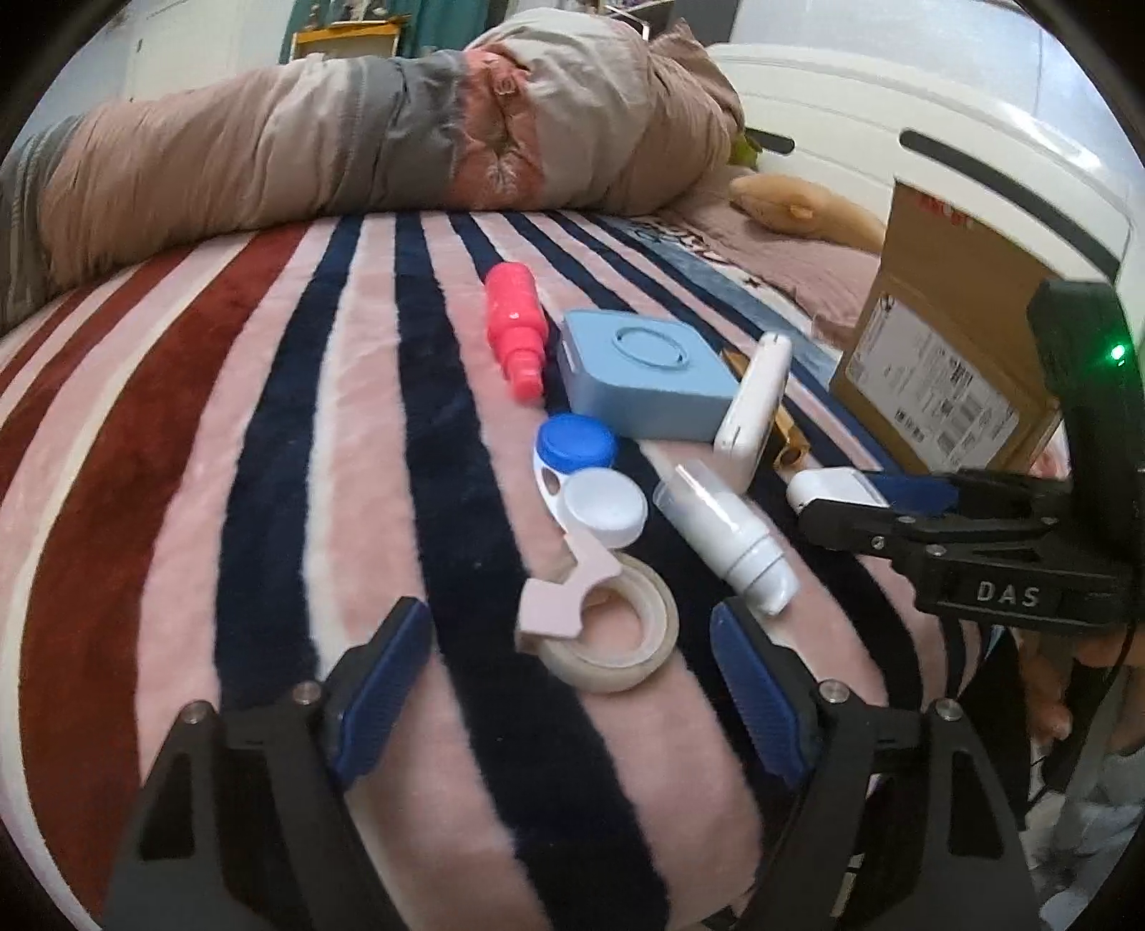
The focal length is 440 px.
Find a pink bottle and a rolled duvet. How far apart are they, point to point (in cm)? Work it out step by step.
Pink bottle: at (516, 337), depth ≈ 20.6 cm
Rolled duvet: at (358, 151), depth ≈ 34.8 cm
Offset across the image ≈ 37.4 cm
Depth offset = 34.8 - 20.6 = 14.2 cm
Distance = √(offset across the image² + depth offset²) = √(37.4² + 14.2²) = 40.0 cm
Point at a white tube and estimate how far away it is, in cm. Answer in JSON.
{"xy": [731, 534], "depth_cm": 14.0}
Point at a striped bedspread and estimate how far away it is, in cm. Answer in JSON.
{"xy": [215, 430], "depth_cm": 14.6}
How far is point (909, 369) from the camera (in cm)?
21.9
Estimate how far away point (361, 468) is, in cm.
15.0
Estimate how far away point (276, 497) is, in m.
0.131
